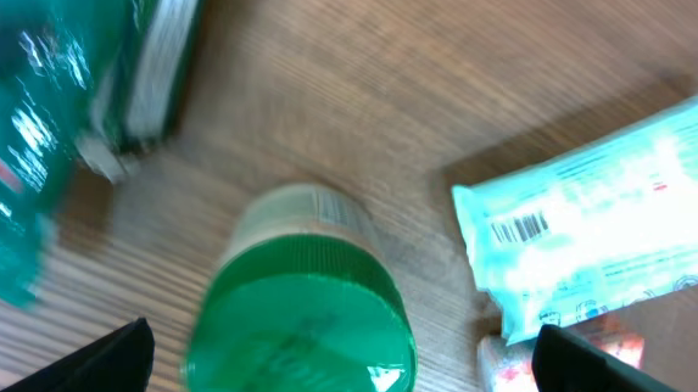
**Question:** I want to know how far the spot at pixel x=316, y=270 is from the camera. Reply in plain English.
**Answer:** The distance from the camera to the spot at pixel x=316, y=270 is 99 mm.

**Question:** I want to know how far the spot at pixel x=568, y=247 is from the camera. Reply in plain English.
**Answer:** The distance from the camera to the spot at pixel x=568, y=247 is 169 mm.

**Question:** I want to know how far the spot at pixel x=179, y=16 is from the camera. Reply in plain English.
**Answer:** The distance from the camera to the spot at pixel x=179, y=16 is 137 mm.

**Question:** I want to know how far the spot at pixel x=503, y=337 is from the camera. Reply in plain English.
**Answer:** The distance from the camera to the spot at pixel x=503, y=337 is 203 mm.

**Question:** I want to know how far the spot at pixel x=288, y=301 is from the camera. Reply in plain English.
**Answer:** The distance from the camera to the spot at pixel x=288, y=301 is 97 mm.

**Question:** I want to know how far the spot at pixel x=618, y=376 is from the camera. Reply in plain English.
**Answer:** The distance from the camera to the spot at pixel x=618, y=376 is 68 mm.

